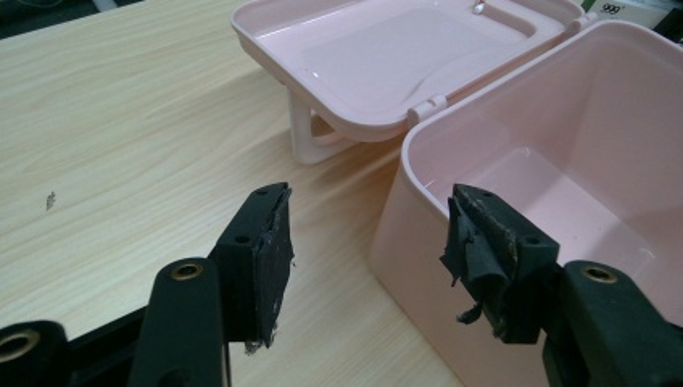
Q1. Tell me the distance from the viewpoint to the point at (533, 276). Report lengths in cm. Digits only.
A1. 7.3

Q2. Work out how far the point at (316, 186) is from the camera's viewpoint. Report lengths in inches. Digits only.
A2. 11.5

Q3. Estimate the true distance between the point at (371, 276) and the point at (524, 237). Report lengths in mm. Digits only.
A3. 189

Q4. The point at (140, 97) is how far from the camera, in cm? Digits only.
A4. 32.6

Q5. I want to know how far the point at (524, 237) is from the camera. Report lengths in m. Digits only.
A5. 0.074

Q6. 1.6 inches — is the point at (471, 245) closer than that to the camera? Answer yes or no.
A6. no

